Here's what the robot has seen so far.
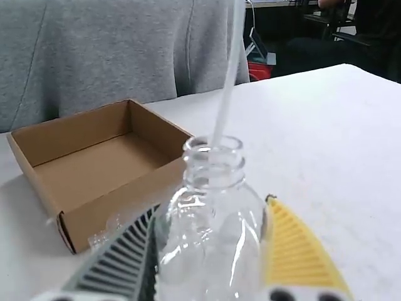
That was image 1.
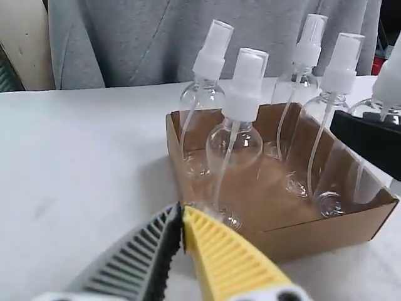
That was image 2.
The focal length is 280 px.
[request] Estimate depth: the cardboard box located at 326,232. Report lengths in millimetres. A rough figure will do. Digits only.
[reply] 251
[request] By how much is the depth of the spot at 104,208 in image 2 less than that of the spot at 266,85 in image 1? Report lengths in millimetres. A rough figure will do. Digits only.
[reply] 257
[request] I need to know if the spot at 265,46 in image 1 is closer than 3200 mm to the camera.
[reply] yes
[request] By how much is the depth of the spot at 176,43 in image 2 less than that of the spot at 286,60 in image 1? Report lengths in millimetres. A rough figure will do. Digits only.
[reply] 1100
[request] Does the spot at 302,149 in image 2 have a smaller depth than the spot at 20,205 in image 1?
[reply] no
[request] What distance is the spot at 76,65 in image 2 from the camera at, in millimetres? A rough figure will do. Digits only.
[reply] 530
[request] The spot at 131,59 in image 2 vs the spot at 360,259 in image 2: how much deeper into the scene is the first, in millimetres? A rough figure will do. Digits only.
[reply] 276
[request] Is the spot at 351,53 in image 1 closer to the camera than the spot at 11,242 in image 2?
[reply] no
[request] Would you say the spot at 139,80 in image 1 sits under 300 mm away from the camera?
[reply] no
